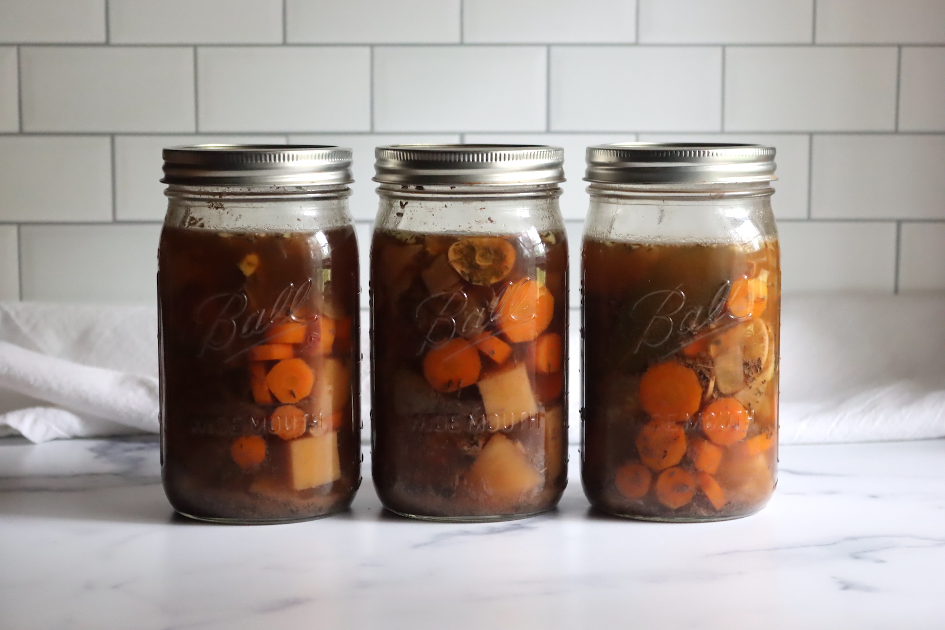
1. The round carrot coin near (670, 391) less wide than 1 cm?
No
2. I need the width of the potato chunk near (503, 470). Round it.
Approx. 3 cm
3. I need the width of the glass mason jar near (260, 335). Round it.
Approx. 9 cm
4. From the camera, how far is the round carrot coin near (670, 391)? Round it.
Approx. 77 cm
5. What depth would a depth sensor at the camera report for the silver metal jar lid near (678, 163)? Round it.
Approx. 76 cm
